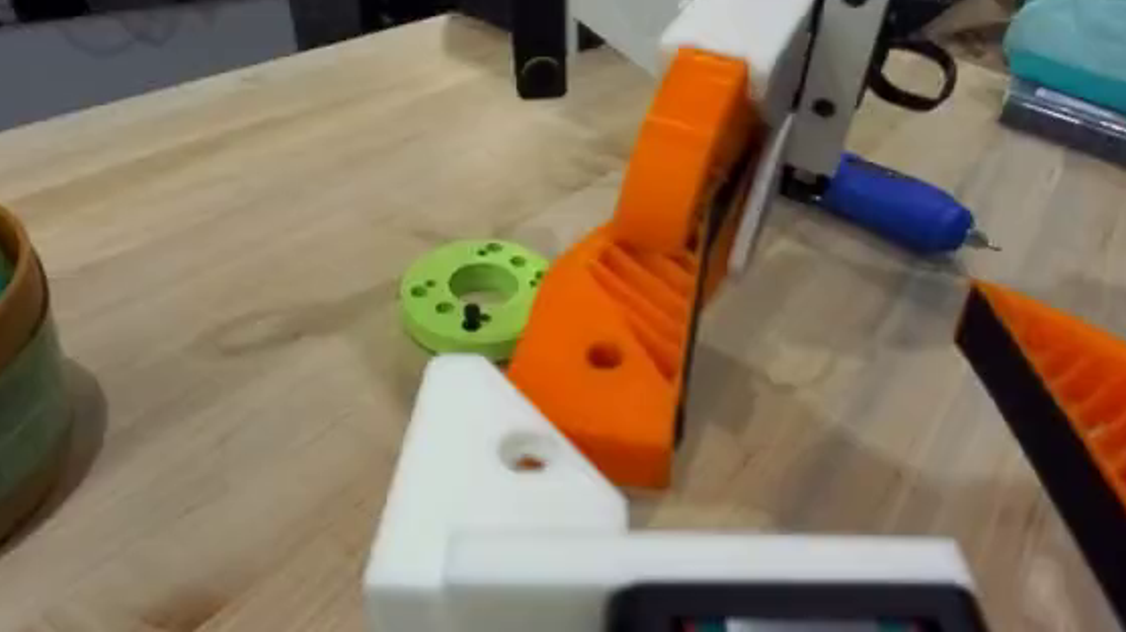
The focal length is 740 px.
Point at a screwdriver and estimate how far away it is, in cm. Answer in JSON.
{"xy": [906, 209], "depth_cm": 51.3}
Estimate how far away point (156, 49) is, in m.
1.349
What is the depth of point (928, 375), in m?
0.430
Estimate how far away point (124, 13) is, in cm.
129.5
